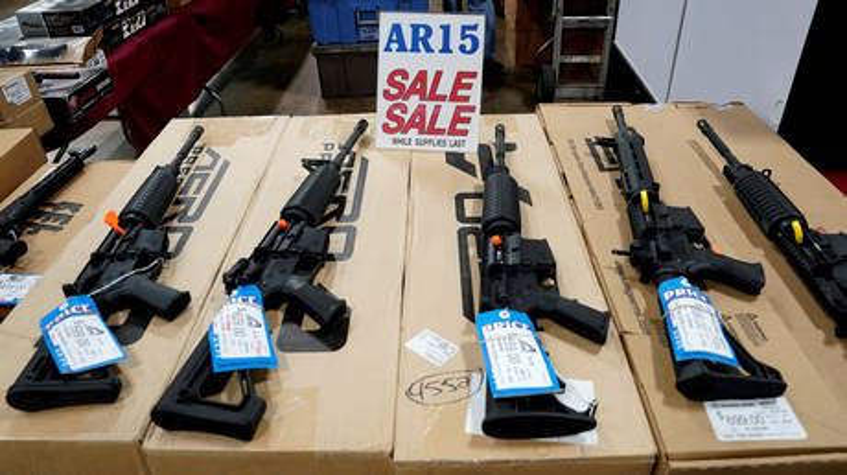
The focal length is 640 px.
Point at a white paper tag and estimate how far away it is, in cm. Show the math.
Pixel: (568, 398)
Endpoints: (468, 407), (586, 409)
Size in pixels = sqrt((586 - 468)**2 + (409 - 407)**2) = 118 px
Real size ~ 14.9 cm
Depth = focal length * real size / size in pixels = 640 * 14.9 / 118 = 80.8 cm
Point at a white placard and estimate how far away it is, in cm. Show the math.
Pixel: (429, 81)
Endpoints: (426, 150), (433, 13)
Size in pixels = sqrt((433 - 426)**2 + (150 - 13)**2) = 137 px
Real size ~ 27.4 cm
Depth = focal length * real size / size in pixels = 640 * 27.4 / 137 = 128.0 cm
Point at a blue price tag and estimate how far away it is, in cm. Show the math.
Pixel: (693, 324)
Endpoints: (665, 280), (737, 367)
Size in pixels = sqrt((737 - 665)**2 + (367 - 280)**2) = 113 px
Real size ~ 14.7 cm
Depth = focal length * real size / size in pixels = 640 * 14.7 / 113 = 83.3 cm
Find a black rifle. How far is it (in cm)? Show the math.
Pixel: (277, 289)
Endpoints: (196, 429), (365, 124)
Size in pixels = sqrt((365 - 196)**2 + (429 - 124)**2) = 349 px
Real size ~ 52.3 cm
Depth = focal length * real size / size in pixels = 640 * 52.3 / 349 = 95.9 cm
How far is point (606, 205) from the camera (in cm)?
115.7
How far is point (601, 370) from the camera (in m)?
0.848
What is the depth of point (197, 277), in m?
1.033
